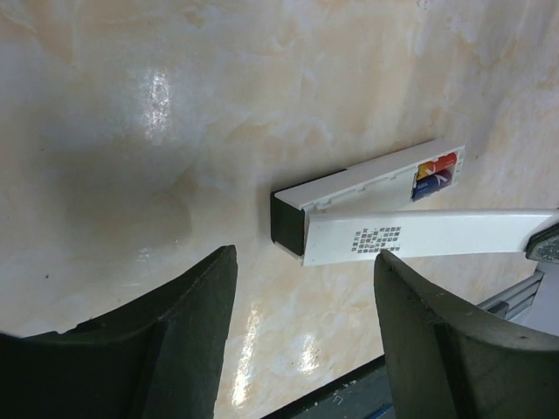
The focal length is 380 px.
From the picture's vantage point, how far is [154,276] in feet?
0.515

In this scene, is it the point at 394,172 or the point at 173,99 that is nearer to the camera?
the point at 173,99

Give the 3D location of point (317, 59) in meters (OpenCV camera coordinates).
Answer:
(0.018, -0.069, 0.172)

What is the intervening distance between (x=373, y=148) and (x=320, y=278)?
0.278 feet

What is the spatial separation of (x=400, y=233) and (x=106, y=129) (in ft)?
0.435

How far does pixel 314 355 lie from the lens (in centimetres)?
25.8

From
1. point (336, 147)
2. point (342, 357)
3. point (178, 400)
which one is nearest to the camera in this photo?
point (178, 400)

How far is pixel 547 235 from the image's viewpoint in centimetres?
19.9

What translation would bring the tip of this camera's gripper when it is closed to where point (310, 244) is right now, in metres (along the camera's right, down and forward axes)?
(0.005, -0.004, 0.018)

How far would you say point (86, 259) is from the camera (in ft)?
0.450

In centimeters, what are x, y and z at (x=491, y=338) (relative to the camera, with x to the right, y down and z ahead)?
(3.7, 2.3, 6.4)

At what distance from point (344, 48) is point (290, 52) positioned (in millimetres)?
34

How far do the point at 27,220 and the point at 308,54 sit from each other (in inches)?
4.95

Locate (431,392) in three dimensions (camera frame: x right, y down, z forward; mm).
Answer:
(33, 40, 80)

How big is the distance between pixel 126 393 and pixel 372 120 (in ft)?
0.614

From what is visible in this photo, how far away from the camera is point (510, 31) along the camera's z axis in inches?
11.12

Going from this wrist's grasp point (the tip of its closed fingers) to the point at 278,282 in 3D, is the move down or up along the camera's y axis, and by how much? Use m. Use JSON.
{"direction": "down", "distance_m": 0.021}

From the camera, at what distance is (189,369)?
3.59 inches

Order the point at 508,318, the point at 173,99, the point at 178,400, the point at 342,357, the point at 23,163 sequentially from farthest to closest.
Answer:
1. the point at 508,318
2. the point at 342,357
3. the point at 173,99
4. the point at 23,163
5. the point at 178,400

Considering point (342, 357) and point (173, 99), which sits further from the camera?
point (342, 357)

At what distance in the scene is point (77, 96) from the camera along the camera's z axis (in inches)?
4.65

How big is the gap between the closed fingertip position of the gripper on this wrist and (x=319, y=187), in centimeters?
4.8

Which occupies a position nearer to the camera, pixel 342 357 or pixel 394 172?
pixel 394 172

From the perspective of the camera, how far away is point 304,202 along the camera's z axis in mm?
170

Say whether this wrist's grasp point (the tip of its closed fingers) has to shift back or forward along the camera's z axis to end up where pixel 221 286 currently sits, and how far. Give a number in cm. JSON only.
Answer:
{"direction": "back", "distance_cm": 2.6}

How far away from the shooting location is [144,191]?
0.142 metres

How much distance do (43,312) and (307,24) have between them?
151mm
